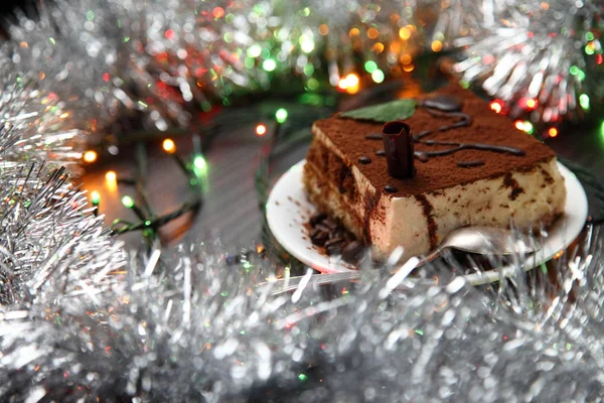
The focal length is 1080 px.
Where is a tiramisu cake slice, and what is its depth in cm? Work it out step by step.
Location: (429, 171)
Edges: (304, 169), (562, 177)
Apparent size = sqrt((562 - 304)**2 + (177 - 169)**2) = 258 px
True size ~ 12.1 cm
Depth = focal length * true size / apparent size = 1080 * 12.1 / 258 = 50.7 cm
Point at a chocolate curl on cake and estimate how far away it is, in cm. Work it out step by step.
Location: (399, 149)
Edges: (394, 121), (404, 178)
Apparent size = sqrt((404 - 394)**2 + (178 - 121)**2) = 58 px
True size ~ 2.6 cm
Depth = focal length * true size / apparent size = 1080 * 2.6 / 58 = 48.4 cm
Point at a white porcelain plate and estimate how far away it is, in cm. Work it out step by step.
Location: (300, 212)
Edges: (270, 224), (578, 230)
Apparent size = sqrt((578 - 270)**2 + (230 - 224)**2) = 308 px
True size ~ 14.8 cm
Depth = focal length * true size / apparent size = 1080 * 14.8 / 308 = 51.9 cm
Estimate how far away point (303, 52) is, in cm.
66.0
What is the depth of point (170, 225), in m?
0.564
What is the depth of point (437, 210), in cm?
49.7
